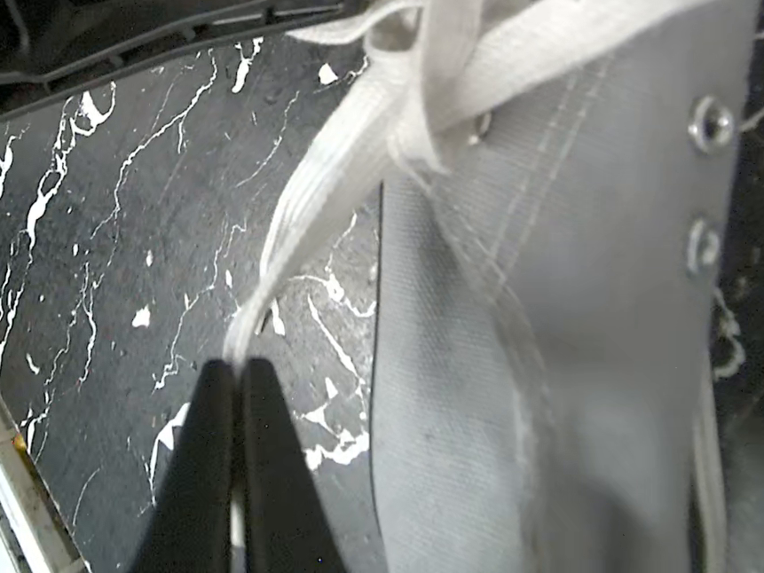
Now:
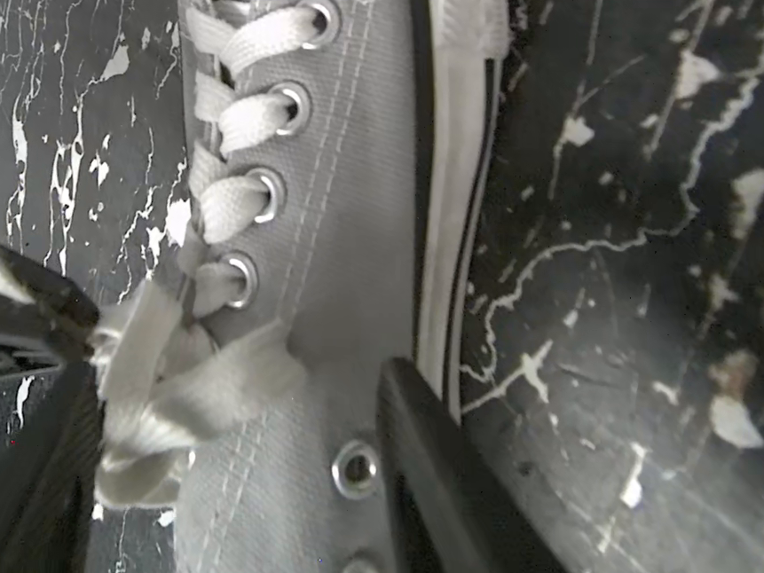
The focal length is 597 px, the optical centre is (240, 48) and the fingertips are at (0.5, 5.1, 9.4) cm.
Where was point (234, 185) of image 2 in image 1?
out of view
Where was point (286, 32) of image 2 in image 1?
out of view
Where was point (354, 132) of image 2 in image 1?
out of view
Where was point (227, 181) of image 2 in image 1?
out of view
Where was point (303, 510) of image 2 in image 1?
[663, 158]
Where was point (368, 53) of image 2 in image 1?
out of view
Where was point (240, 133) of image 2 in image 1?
out of view
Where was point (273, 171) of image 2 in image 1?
out of view
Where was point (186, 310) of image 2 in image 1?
out of view
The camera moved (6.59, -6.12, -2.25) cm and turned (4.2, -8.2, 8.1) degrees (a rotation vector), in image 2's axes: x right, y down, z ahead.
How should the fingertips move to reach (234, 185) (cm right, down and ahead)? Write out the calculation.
Same point in image 1: out of view, so can't triangulate
Depth ≈ 11.7 cm
Right of the camera ≈ -0.1 cm
Down from the camera ≈ 2.5 cm
From the fingertips = (right, down, depth) − fingertips = (-0.1, 2.5, 11.7) − (0.5, 5.1, 9.4) = (-0.6, -2.6, 2.3) cm
Between the fingers? no
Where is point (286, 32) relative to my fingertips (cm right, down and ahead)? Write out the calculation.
Same point in image 1: out of view, so can't triangulate
Depth ≈ 11.6 cm
Right of the camera = (x − centre x) × depth / focal length = (286 − 240) × 11.6 / 597 = 0.9 cm
Down from the camera = (y − centre y) × depth / focal length = (32 − 48) × 11.6 / 597 = -0.3 cm
From the fingertips = (right, down, depth) − fingertips = (0.9, -0.3, 11.6) − (0.5, 5.1, 9.4) = (0.4, -5.4, 2.2) cm
Between the fingers? no
